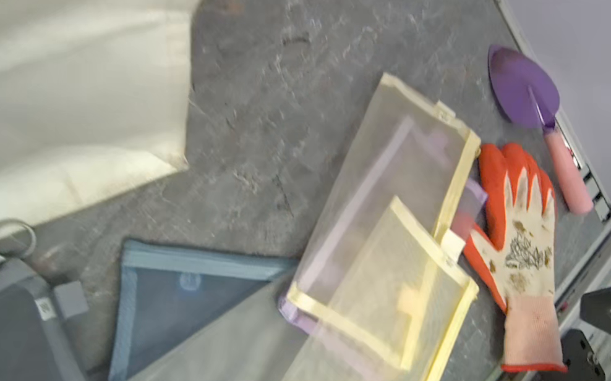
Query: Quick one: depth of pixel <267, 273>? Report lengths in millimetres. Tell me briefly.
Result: Pixel <267, 273> has a depth from the camera of 335 millimetres.
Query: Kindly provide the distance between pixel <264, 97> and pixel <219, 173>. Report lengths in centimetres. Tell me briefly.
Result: The Euclidean distance from pixel <264, 97> to pixel <219, 173> measures 7.4 centimetres.
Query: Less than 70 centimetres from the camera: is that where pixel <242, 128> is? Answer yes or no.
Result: Yes
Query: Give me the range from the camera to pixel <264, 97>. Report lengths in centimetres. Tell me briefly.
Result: Pixel <264, 97> sits 35.8 centimetres from the camera.
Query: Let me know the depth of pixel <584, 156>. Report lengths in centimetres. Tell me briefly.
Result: Pixel <584, 156> is at a depth of 54.8 centimetres.
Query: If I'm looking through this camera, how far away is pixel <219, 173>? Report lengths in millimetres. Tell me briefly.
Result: The camera is separated from pixel <219, 173> by 334 millimetres.
